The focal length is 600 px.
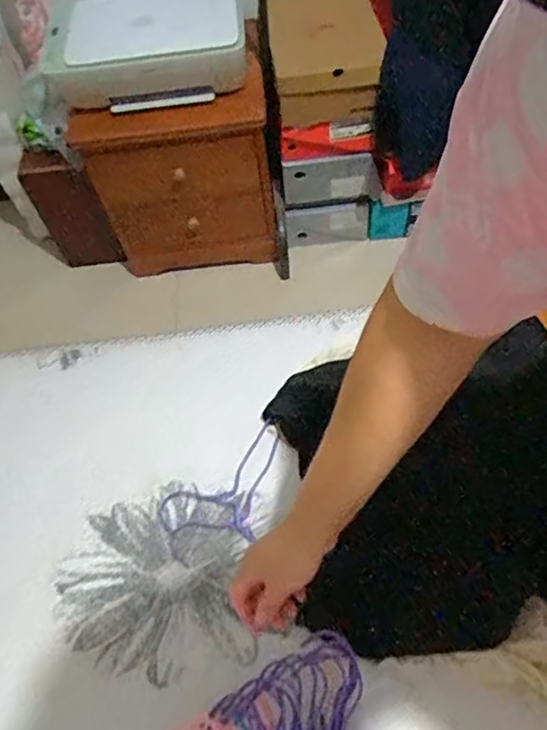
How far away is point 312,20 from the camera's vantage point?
3.951 feet

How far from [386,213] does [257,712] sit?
116.5 centimetres

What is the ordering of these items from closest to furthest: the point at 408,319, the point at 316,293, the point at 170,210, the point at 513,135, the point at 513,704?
1. the point at 513,135
2. the point at 408,319
3. the point at 513,704
4. the point at 170,210
5. the point at 316,293

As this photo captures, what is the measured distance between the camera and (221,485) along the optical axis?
0.843 m

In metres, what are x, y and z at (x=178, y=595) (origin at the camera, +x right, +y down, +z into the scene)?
(-0.120, 0.291, 0.786)

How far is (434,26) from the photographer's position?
3.954 ft

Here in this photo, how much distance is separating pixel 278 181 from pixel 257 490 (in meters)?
0.846

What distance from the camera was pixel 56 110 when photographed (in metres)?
1.219

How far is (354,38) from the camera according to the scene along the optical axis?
1.293 m

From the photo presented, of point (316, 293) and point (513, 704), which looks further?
point (316, 293)

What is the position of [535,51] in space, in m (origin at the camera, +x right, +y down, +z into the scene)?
(0.121, -0.145, 0.263)

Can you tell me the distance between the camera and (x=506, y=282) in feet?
1.253

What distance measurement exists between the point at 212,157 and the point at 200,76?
0.536 feet

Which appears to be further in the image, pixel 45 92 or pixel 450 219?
pixel 45 92

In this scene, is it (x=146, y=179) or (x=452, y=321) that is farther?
(x=146, y=179)

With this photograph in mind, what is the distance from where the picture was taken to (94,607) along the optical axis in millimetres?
786

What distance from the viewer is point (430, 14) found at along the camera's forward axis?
3.902ft

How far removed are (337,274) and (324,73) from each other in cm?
53.0

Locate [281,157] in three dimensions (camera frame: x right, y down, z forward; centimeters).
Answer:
(1.8, -48.2, 135.8)

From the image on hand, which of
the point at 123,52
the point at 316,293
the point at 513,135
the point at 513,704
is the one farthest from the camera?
the point at 316,293

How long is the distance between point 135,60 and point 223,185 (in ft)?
1.028

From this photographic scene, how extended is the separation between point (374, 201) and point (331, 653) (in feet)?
3.548

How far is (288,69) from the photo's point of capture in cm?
121.8
